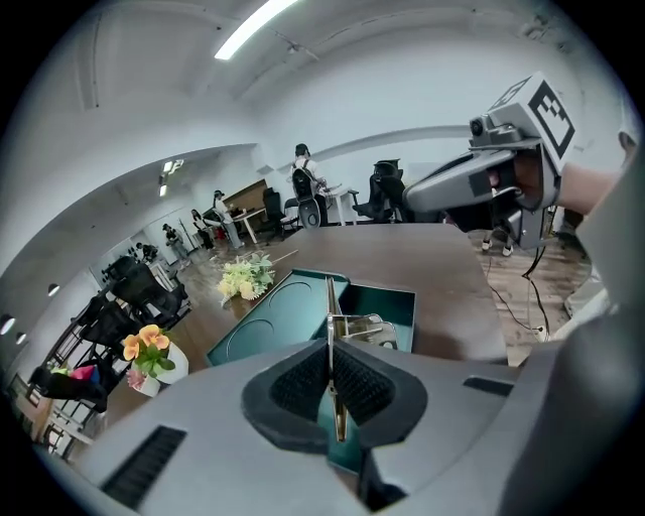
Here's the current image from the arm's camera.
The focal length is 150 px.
### Depth check: which is nearer the camera, point (x=423, y=207) or the box at (x=278, y=324)?
point (x=423, y=207)

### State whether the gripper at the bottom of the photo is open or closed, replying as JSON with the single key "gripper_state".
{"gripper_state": "closed"}

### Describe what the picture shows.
A gripper holds a thin metallic object above a green tray on a brown table, with flowers to the left, a second hand-held gripper to the right, and people and office chairs in the room behind.

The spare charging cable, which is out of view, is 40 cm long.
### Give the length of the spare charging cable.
40 cm

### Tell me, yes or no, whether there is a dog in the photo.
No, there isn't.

